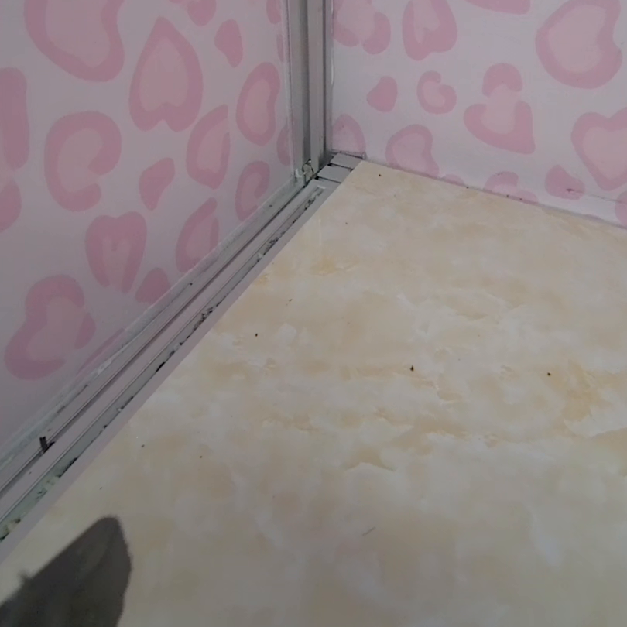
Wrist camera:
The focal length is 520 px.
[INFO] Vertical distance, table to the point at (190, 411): 0 cm
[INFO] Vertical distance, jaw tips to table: 15 cm
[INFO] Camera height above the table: 25 cm
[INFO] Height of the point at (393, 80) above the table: 7 cm
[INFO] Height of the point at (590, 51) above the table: 12 cm
